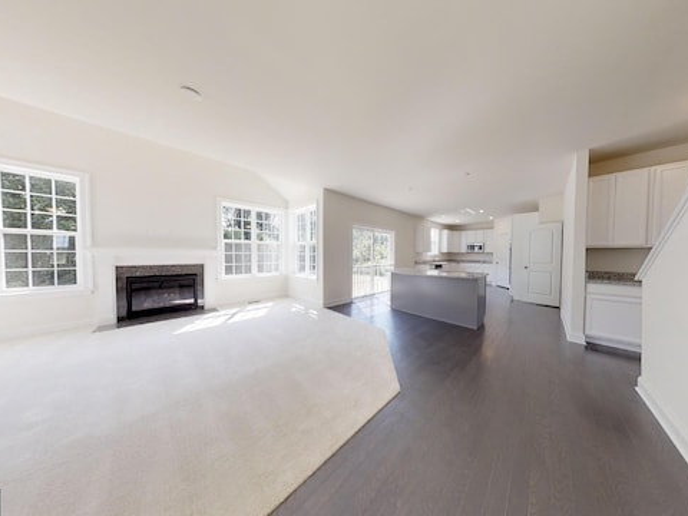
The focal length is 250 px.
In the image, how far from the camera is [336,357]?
2.93 metres

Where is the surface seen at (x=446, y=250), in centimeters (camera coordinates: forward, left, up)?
(928, -422, 28)

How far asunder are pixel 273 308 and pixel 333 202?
8.45 feet

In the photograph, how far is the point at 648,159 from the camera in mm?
2870

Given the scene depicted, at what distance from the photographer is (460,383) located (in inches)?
87.6

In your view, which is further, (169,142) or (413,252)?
(413,252)

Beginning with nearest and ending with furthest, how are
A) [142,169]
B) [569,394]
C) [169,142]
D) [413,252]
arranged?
[569,394], [169,142], [142,169], [413,252]

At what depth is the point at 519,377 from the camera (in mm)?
2253

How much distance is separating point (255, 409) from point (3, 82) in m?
3.88

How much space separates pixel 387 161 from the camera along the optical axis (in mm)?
3734

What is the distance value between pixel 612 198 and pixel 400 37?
369 cm

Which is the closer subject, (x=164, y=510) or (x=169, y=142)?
(x=164, y=510)

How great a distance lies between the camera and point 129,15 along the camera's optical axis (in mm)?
1798

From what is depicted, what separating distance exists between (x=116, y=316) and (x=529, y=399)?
6110mm

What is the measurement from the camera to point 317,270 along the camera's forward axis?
5625mm

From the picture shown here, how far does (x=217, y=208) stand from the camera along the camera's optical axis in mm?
5628

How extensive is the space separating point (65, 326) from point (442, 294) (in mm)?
5992

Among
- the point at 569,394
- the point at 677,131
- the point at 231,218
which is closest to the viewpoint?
the point at 569,394

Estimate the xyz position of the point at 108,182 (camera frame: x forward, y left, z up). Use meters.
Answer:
(4.65, 3.70, 1.21)

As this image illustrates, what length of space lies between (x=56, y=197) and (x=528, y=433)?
6.63 meters

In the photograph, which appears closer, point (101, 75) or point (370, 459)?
point (370, 459)

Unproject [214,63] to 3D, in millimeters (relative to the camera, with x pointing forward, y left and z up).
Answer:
(2131, 965, 1524)

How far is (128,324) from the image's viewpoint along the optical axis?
4.66m
